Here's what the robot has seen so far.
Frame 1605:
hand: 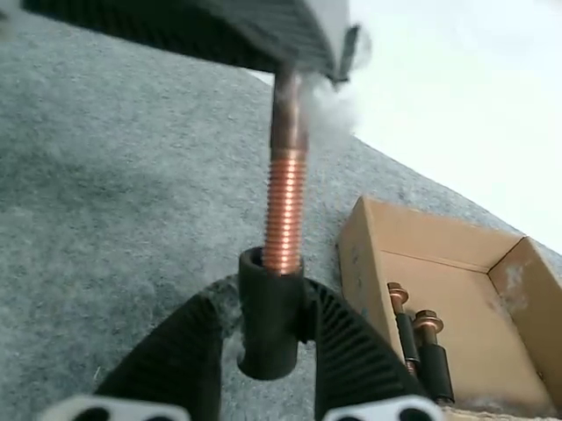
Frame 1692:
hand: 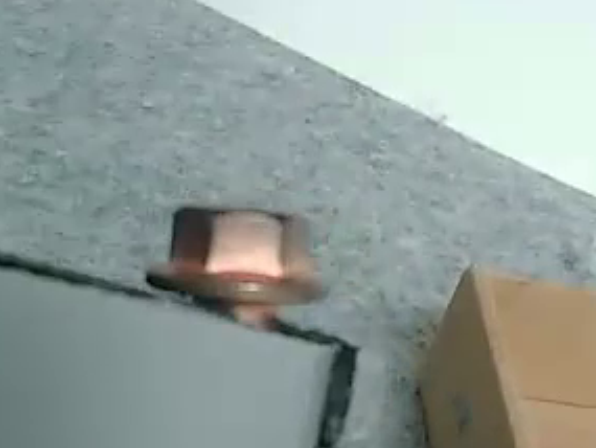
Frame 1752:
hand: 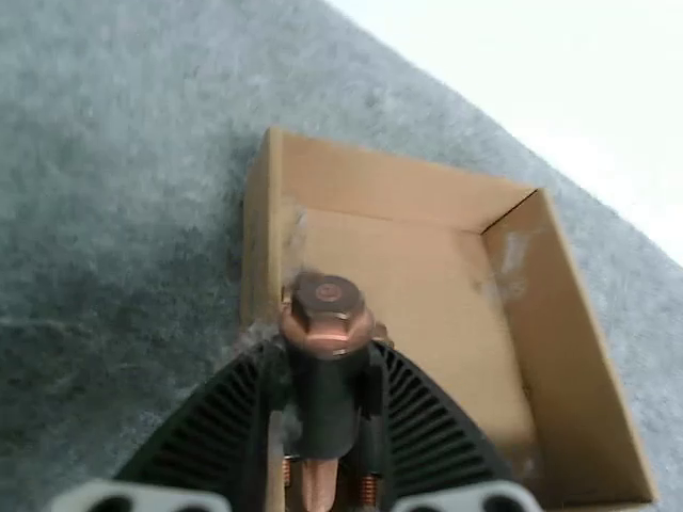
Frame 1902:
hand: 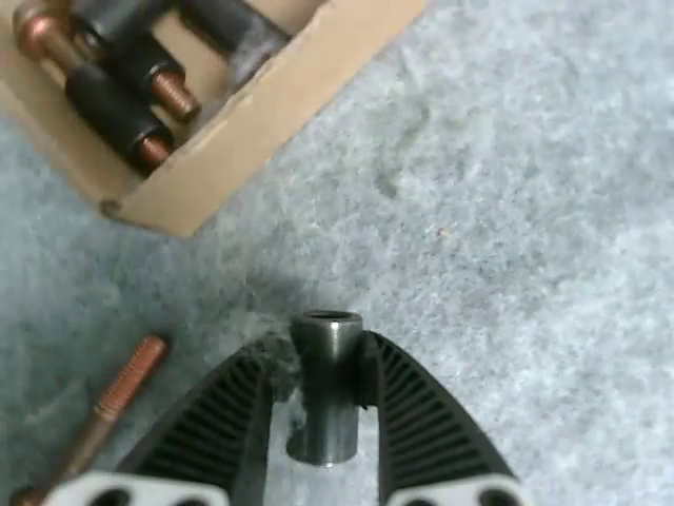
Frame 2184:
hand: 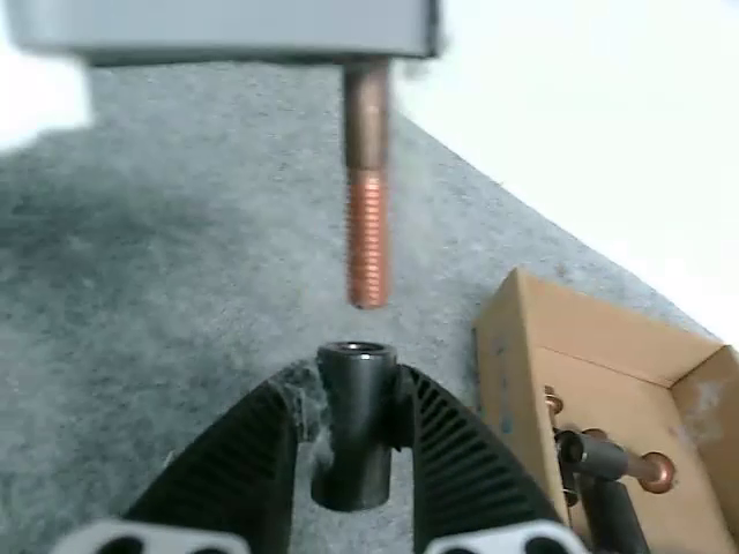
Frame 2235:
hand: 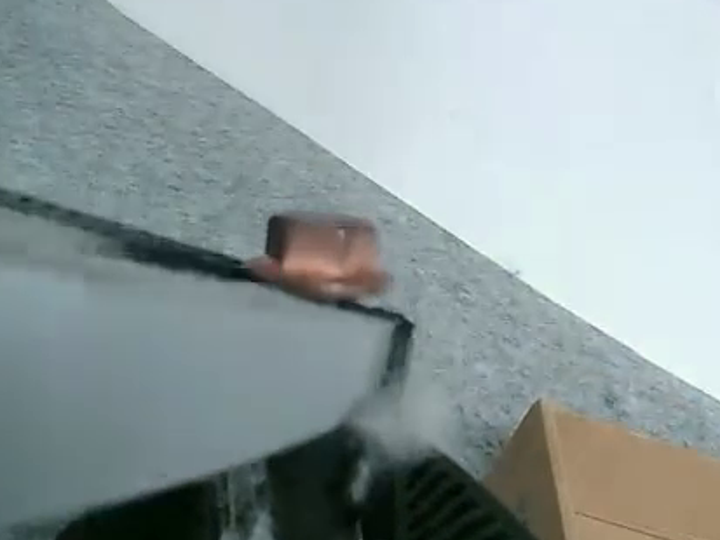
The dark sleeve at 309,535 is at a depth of one hundred fourteen millimetres.
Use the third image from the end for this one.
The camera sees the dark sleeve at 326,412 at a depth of one hundred thirteen millimetres.
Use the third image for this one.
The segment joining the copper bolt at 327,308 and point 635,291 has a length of three hundred fourteen millimetres.
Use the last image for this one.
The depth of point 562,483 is two hundred sixty-four millimetres.
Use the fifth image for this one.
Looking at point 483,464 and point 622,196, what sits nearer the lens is point 483,464.
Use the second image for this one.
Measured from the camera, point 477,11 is four hundred seventy-five millimetres away.
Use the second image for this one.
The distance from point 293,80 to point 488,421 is two hundred ninety-four millimetres.
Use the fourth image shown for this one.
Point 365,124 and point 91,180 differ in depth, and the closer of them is point 91,180.
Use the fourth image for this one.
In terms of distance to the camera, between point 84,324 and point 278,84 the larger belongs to point 84,324.
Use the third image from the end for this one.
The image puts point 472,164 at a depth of one hundred sixty millimetres.
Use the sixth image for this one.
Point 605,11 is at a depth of four hundred fifty millimetres.
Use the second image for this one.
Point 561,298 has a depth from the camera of three hundred two millimetres.
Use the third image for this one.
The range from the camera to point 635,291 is three hundred thirty-six millimetres.
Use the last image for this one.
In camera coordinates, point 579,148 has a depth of four hundred seventy-five millimetres.
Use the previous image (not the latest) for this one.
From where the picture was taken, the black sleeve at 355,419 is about one hundred fourteen millimetres away.
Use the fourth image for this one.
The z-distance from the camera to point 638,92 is one hundred fifty-eight millimetres.
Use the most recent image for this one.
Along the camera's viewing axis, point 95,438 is seventy-two millimetres out.
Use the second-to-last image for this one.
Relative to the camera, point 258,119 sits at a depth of four hundred twelve millimetres.
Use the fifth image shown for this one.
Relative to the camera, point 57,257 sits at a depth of two hundred forty-seven millimetres.
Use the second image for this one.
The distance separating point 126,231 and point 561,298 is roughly one hundred fifty-nine millimetres.
